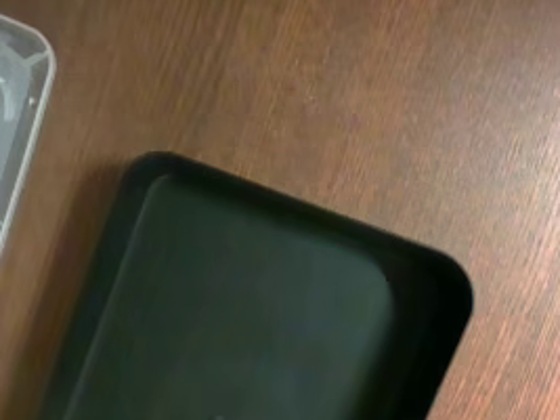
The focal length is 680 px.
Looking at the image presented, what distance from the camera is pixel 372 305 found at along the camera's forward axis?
39.1cm

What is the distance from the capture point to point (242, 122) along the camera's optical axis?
15.53 inches

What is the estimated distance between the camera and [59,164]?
1.293 ft

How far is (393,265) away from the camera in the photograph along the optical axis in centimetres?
38.9

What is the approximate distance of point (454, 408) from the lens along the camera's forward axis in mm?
396

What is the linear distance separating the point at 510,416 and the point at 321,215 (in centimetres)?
14.9

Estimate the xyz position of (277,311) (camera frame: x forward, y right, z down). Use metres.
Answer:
(0.391, -0.003, 0.057)

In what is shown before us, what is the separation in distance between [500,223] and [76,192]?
0.235 meters

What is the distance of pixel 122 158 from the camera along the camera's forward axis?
1.293ft

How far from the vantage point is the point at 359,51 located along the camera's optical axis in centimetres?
39.4

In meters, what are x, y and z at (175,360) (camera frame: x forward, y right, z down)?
(0.392, -0.061, 0.087)

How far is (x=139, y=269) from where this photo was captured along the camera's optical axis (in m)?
0.391

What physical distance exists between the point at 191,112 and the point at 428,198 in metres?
0.139

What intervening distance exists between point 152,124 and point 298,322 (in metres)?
0.140

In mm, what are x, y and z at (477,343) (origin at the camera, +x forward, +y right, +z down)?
(396, 102, 72)

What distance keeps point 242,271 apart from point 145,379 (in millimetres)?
85

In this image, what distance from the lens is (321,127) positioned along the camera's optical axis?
1.294ft

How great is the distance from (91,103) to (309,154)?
0.131m
